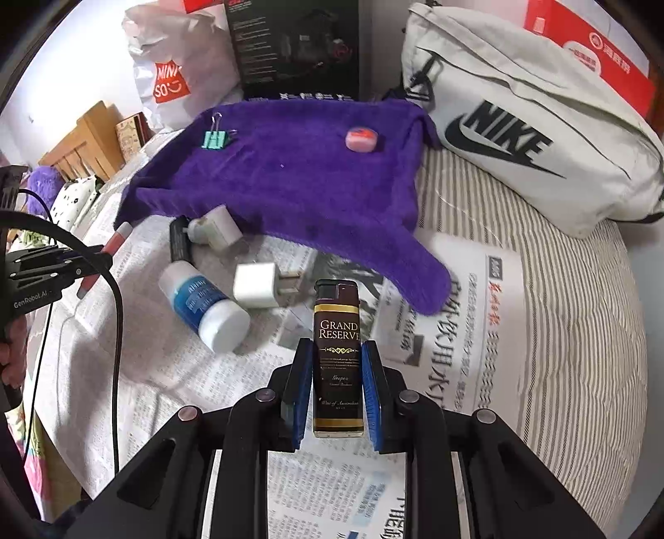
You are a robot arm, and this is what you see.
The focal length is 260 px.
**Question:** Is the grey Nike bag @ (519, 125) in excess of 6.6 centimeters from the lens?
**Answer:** Yep

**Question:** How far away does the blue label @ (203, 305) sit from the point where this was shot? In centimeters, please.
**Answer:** Somewhere near 14.6 centimeters.

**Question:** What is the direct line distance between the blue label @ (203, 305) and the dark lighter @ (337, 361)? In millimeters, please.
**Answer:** Estimated: 94 millimeters.

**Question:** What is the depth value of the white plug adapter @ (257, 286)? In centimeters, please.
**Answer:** Depth: 16.3 centimeters.

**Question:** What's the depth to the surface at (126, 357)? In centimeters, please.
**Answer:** Looks like 16.0 centimeters.

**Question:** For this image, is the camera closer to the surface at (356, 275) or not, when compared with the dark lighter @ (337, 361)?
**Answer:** Nope

